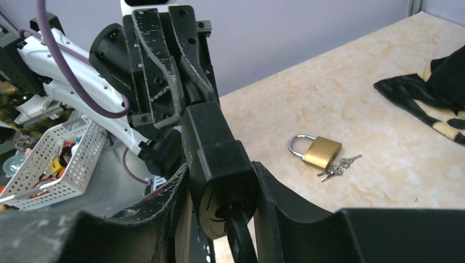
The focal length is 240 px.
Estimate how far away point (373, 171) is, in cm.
41.1
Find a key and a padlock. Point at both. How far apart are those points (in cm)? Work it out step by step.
Key: at (346, 161), depth ≈ 43.9 cm
Padlock: at (322, 153), depth ≈ 45.5 cm
Offset across the image ≈ 4.2 cm
Depth offset = 45.5 - 43.9 = 1.6 cm
Total distance = sqrt(offset across the image^2 + depth offset^2) = sqrt(4.2^2 + 1.6^2) = 4.5 cm
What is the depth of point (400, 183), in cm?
38.2
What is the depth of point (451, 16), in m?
0.608
